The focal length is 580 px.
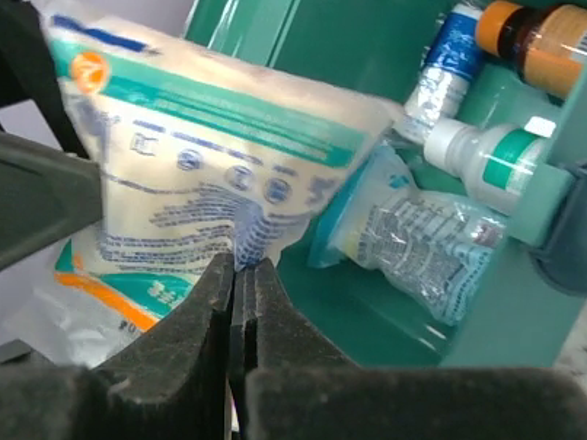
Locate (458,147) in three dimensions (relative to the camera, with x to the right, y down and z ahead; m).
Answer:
(0.088, -0.039, 0.311)

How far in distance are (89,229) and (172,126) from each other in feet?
0.151

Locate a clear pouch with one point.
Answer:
(424,236)

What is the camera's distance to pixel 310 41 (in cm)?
30.4

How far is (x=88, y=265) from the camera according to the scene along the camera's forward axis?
6.18 inches

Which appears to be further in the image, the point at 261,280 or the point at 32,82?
the point at 32,82

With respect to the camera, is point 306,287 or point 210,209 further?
point 306,287

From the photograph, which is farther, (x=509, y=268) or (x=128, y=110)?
(x=509, y=268)

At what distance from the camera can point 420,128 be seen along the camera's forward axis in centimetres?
34.2

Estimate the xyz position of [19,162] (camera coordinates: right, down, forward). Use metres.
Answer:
(-0.070, -0.015, 0.142)

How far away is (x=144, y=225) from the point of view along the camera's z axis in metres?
0.140

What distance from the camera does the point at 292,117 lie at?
0.119m

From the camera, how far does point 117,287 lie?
6.19 inches

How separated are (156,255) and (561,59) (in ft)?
0.734

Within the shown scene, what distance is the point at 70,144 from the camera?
23.7cm

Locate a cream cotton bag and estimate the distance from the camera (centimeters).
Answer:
(213, 171), 12.3 centimeters

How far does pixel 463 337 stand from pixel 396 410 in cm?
18.5

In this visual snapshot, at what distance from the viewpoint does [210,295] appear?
0.366 feet

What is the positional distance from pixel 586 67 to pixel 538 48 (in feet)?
0.337
